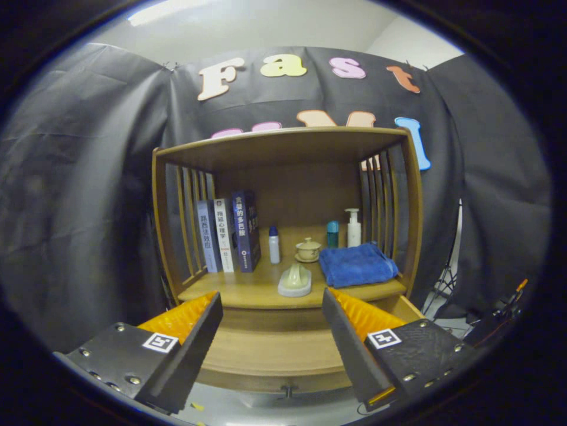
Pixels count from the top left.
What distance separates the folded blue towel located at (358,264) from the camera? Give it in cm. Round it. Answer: 41
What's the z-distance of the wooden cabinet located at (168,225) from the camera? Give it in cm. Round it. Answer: 38
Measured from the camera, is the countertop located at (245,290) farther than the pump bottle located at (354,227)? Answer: No.
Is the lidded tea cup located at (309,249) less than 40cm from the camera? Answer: No.
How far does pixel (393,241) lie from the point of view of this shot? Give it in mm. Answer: 421
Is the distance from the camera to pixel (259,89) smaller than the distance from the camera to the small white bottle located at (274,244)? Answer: No.
